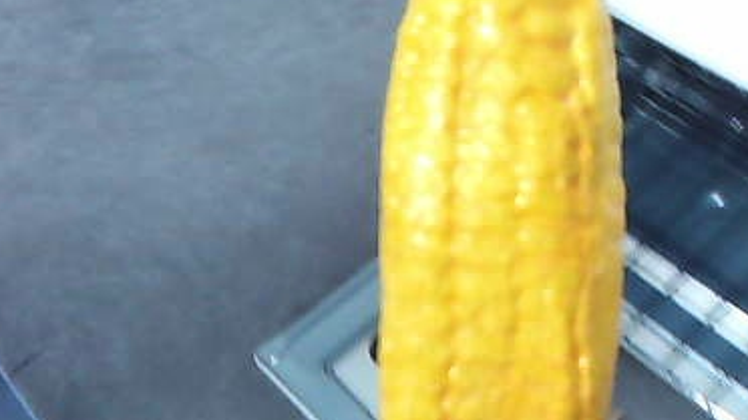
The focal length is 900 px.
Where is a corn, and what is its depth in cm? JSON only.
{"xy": [499, 326], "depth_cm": 11.1}
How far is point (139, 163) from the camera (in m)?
0.58
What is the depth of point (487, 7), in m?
0.11
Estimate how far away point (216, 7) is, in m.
0.66
